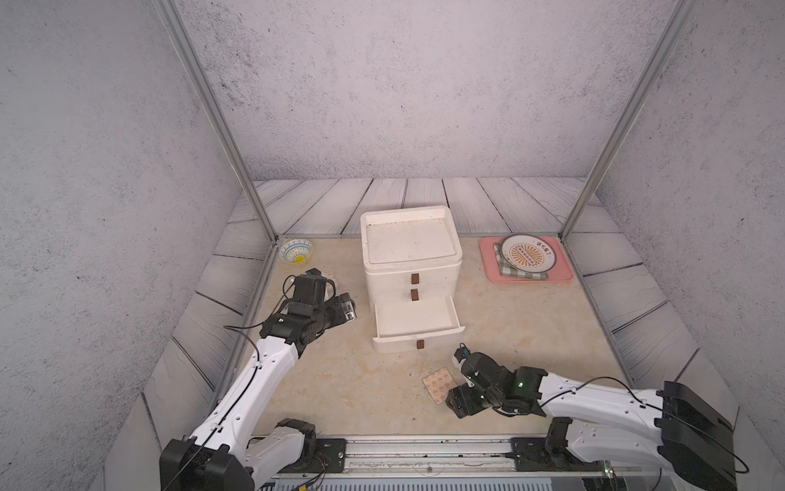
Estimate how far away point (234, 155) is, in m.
0.981
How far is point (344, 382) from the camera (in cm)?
87.0
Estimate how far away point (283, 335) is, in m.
0.536
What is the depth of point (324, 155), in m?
1.017
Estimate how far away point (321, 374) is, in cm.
88.0
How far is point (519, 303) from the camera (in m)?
1.042
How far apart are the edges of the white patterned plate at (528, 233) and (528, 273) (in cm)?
17.0
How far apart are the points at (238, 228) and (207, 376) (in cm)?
46.6
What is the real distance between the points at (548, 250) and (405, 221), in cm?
58.1
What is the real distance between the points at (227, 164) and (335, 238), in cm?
45.5
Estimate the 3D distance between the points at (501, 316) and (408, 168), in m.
0.583
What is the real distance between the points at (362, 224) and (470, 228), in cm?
53.3
